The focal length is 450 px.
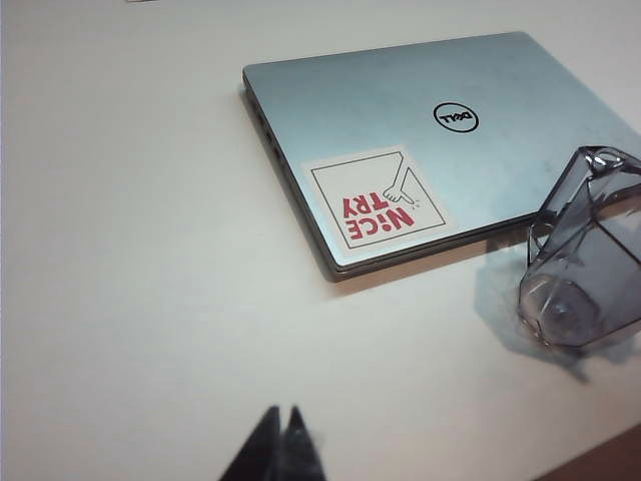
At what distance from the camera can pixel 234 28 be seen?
48.4 cm

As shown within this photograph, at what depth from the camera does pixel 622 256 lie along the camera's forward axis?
8.96 inches

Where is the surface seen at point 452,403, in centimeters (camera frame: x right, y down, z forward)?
(7.3, 9.5, 27.0)

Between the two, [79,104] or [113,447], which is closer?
[113,447]

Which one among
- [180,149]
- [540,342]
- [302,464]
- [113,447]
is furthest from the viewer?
[180,149]

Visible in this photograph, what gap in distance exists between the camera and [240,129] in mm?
391

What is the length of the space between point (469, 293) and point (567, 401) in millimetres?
87

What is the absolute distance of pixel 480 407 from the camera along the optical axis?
0.27 metres

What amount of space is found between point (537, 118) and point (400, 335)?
254 mm

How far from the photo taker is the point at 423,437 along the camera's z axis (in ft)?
0.84

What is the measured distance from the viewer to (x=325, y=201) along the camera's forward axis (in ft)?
1.07

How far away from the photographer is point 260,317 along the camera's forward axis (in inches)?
11.36

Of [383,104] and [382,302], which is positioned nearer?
[382,302]

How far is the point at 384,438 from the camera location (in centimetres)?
25.3

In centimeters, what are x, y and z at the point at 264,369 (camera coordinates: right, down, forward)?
(-3.8, 7.5, 26.9)

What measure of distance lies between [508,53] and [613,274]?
320mm

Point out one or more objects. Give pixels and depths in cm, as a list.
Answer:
- cup (581, 261): 25.5 cm
- laptop (421, 120): 39.4 cm

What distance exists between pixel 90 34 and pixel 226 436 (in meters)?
0.41
